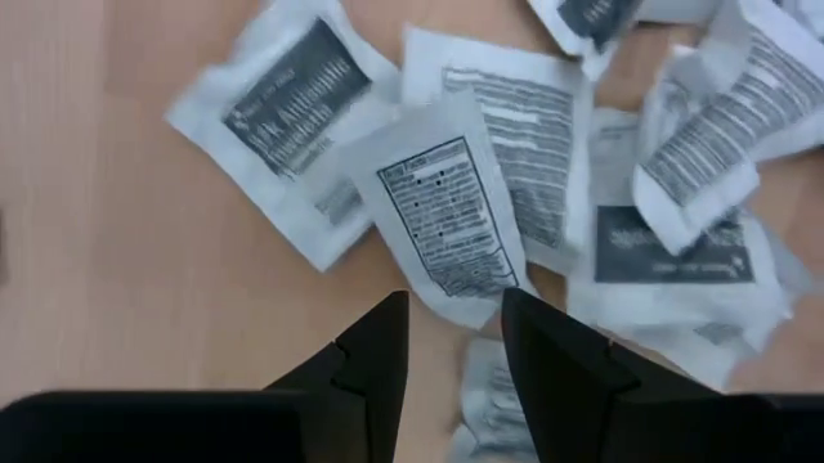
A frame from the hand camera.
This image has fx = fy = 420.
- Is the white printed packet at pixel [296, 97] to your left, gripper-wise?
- Yes
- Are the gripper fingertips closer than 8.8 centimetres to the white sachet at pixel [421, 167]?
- Yes
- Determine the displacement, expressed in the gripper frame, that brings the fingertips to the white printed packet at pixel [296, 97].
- Left by 3.8 centimetres; up by 5.1 centimetres; forward by 0.7 centimetres
